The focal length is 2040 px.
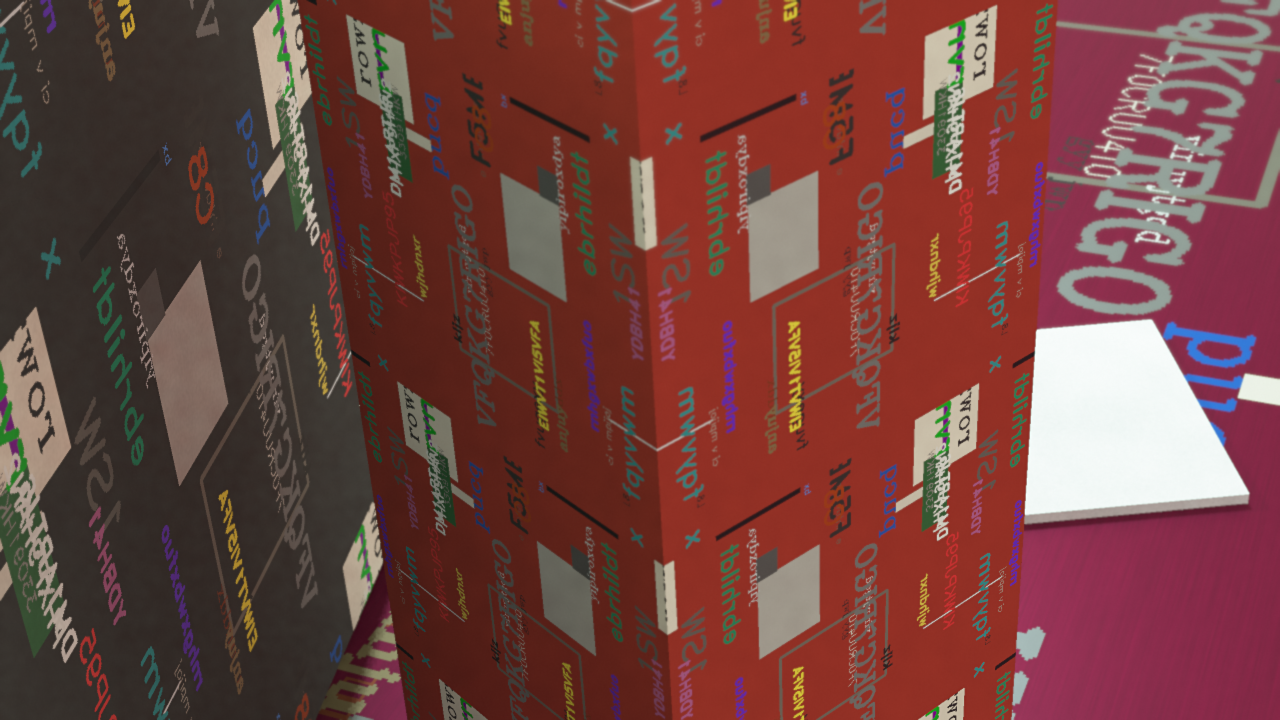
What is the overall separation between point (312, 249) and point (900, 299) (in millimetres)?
147

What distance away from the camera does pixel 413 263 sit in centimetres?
26.9

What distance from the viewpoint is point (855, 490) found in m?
0.27

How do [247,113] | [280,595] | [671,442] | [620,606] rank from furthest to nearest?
[280,595]
[247,113]
[620,606]
[671,442]

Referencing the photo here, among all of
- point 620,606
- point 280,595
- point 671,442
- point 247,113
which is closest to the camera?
point 671,442

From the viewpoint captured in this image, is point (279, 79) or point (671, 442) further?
point (279, 79)

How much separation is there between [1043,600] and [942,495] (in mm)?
132

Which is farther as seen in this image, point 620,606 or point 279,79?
point 279,79

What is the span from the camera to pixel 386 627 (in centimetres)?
41.1

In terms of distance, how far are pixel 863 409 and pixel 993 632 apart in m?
0.06

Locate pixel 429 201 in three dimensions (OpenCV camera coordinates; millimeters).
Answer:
(-27, -20, 259)

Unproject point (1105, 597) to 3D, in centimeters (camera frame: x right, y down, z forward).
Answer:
(9.3, 4.7, 40.7)

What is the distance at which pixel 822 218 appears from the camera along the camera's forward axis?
243mm

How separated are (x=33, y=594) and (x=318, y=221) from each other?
12.3 centimetres

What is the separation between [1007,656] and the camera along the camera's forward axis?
1.032 feet

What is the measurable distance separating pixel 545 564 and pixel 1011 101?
0.283 feet

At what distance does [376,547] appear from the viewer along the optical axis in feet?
1.39

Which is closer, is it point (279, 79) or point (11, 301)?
point (11, 301)

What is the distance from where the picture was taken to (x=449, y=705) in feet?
1.04

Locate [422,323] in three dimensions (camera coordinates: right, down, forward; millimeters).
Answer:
(-29, -5, 274)

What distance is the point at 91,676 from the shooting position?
288 mm

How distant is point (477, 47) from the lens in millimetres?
236
